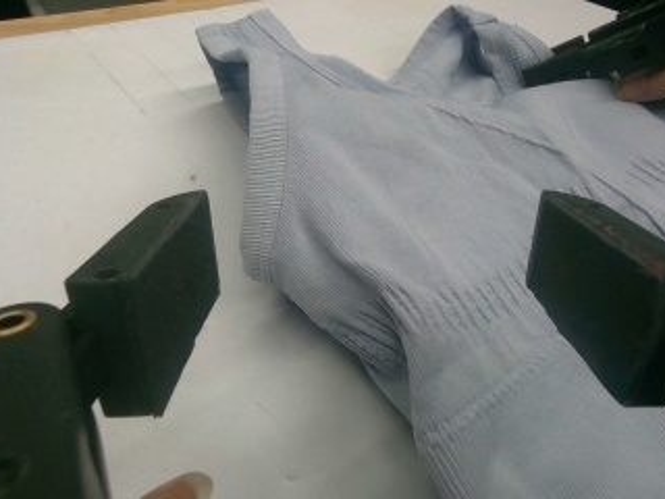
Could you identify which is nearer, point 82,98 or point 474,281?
point 474,281

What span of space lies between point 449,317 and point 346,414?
4.7 centimetres

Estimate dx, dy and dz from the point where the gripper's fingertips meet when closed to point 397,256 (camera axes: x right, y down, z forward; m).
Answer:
(0.013, 0.007, 0.043)

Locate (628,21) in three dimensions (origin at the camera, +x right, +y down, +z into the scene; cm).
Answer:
(17.5, -13.5, 25.8)

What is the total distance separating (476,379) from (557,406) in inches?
1.52

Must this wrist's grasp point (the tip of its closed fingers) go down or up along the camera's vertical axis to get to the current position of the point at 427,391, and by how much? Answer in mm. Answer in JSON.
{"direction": "down", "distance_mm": 46}

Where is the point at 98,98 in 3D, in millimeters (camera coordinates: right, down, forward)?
(-145, -94, 285)

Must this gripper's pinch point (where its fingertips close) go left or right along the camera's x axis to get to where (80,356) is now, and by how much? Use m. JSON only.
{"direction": "left", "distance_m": 0.047}

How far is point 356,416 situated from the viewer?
0.484 ft

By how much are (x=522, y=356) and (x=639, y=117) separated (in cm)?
18.4

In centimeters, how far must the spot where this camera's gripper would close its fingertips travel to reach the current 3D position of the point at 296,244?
5.0

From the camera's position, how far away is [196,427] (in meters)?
0.143

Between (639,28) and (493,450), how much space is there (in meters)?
0.248

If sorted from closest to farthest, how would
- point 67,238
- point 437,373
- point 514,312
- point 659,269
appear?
point 659,269 < point 437,373 < point 514,312 < point 67,238

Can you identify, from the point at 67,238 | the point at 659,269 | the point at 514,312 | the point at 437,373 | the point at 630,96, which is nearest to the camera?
the point at 659,269

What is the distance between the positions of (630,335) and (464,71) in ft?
0.872

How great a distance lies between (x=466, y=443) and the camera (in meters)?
0.132

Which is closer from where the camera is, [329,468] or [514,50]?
[329,468]

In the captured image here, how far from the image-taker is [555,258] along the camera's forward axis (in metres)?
0.097

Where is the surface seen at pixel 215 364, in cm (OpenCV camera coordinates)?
(-4.1, 4.0, 15.9)

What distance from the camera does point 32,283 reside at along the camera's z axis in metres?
0.179

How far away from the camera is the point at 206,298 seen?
0.102 metres

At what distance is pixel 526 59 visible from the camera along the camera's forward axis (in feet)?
0.937

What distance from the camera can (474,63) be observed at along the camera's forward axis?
0.303 meters

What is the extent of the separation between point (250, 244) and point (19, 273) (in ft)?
0.331

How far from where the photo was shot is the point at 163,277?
0.081 m

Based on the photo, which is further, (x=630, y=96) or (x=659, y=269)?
(x=630, y=96)
